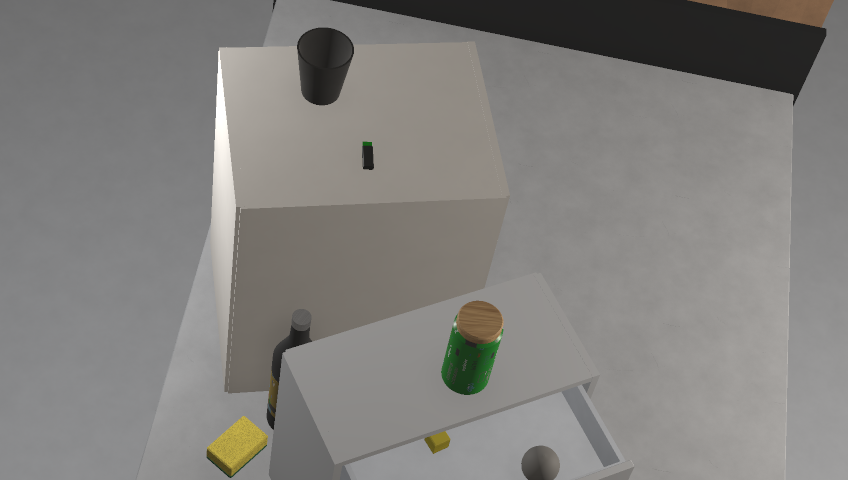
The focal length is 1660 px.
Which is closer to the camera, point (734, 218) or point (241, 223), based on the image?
point (241, 223)

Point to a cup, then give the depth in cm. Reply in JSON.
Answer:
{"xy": [323, 64], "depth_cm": 254.1}

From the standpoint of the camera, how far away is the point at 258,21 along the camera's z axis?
457.9cm

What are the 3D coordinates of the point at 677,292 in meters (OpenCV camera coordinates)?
(0.466, 0.096, 3.048)

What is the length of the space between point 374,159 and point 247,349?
1.401 feet

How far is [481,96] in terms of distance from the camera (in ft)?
8.462

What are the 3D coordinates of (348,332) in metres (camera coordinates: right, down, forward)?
(-0.112, 0.137, 2.459)

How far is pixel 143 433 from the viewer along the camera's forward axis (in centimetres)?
377.3

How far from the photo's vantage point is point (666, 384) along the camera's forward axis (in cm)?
292.4

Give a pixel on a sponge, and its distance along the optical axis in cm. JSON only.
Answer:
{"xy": [237, 446], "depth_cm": 270.3}

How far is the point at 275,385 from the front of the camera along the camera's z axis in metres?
2.662

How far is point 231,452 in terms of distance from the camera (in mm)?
2695

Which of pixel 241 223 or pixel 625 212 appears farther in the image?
pixel 625 212

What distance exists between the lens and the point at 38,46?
4422 mm

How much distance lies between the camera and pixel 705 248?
3.118m

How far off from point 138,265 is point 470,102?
1.686m

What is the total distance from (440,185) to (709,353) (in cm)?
76.2

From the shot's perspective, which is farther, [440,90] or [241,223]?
[440,90]

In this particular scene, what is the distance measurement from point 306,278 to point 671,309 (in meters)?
0.788
